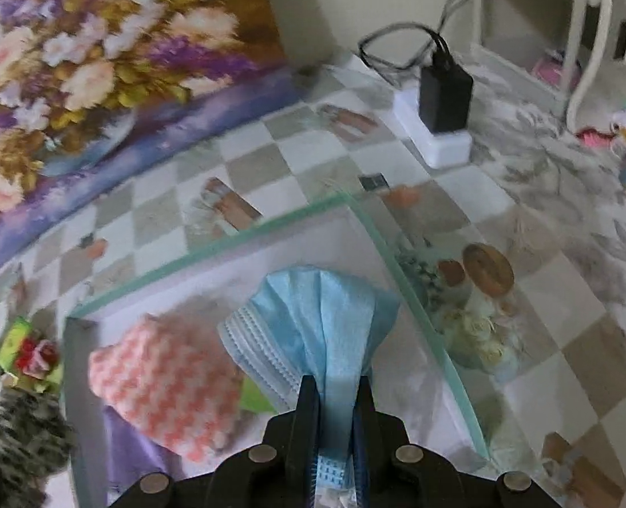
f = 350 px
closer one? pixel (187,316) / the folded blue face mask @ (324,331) The folded blue face mask @ (324,331)
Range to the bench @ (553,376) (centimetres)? 20.3 cm
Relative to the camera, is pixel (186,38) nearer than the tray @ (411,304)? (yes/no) No
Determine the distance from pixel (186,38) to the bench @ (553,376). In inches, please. 19.9 in
